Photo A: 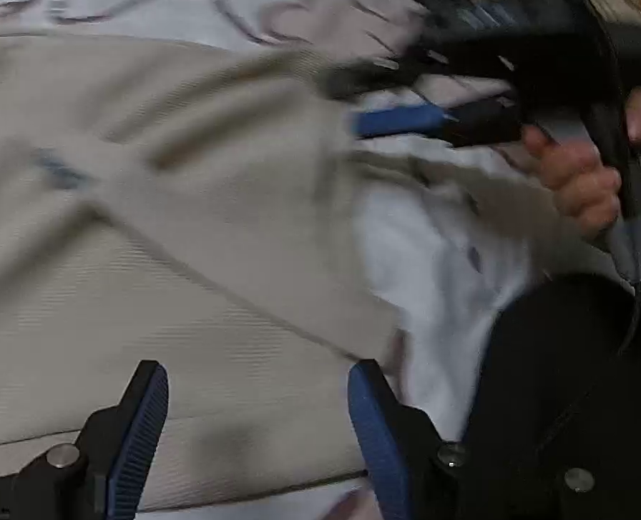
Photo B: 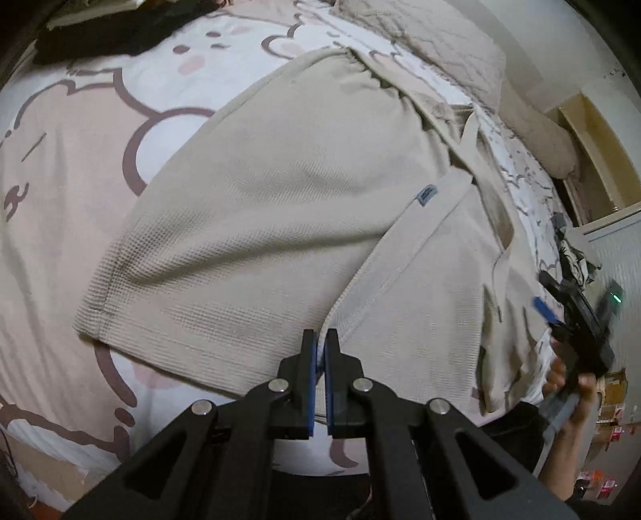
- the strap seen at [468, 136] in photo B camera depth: 34 centimetres
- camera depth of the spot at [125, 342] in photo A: 20 centimetres
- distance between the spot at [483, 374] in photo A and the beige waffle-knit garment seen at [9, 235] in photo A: 29 centimetres
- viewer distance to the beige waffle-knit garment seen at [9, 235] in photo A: 21 centimetres
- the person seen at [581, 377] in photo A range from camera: 23 centimetres
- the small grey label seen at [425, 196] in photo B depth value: 24 centimetres
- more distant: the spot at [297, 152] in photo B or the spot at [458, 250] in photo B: the spot at [458, 250] in photo B
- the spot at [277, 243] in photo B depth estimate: 16 centimetres
